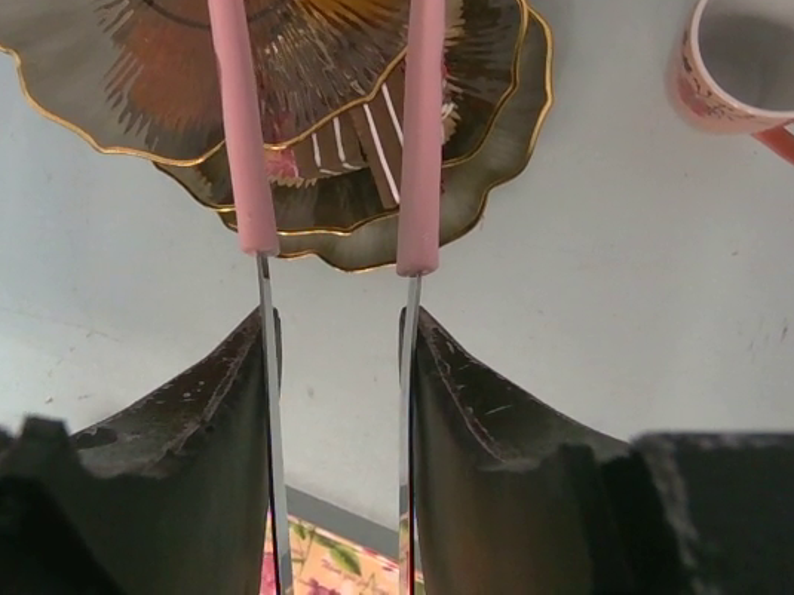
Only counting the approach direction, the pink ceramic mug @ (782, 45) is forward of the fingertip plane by 9 inches.
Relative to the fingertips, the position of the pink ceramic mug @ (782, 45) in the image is higher.
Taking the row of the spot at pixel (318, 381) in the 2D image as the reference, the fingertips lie above it.
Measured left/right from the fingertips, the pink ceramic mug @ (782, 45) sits 10 inches right.
